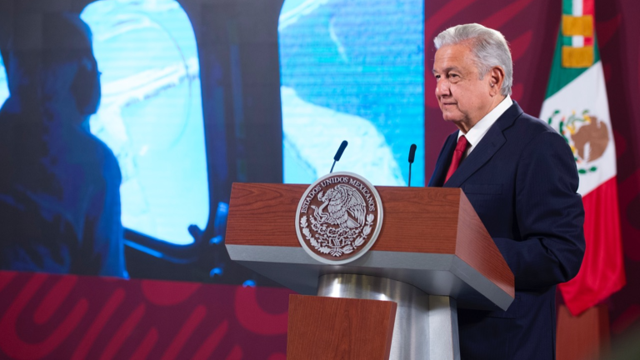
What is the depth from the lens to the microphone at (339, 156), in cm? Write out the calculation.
Edge pixels: (346, 140), (329, 172)
Real size parallel to the image plane ~ 8.1 cm
Size in pixels = sqrt((346 - 329)**2 + (172 - 140)**2) = 36 px
Focal length ~ 3300 px
Distance = focal length * real size / size in pixels = 3300 * 8.1 / 36 = 742.5 cm
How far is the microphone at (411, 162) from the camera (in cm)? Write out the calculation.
Edge pixels: (414, 143), (407, 185)
Real size parallel to the image plane ~ 9.6 cm
Size in pixels = sqrt((414 - 407)**2 + (185 - 143)**2) = 43 px
Distance = focal length * real size / size in pixels = 3300 * 9.6 / 43 = 736.7 cm
